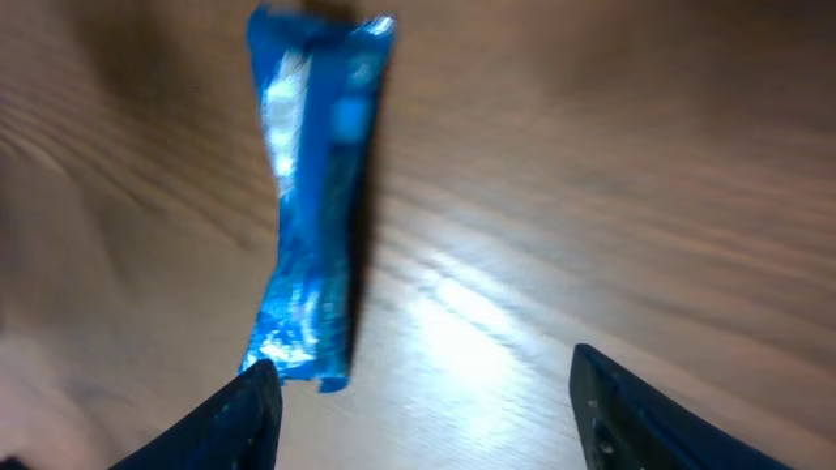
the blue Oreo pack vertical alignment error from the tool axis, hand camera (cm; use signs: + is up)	+6.4
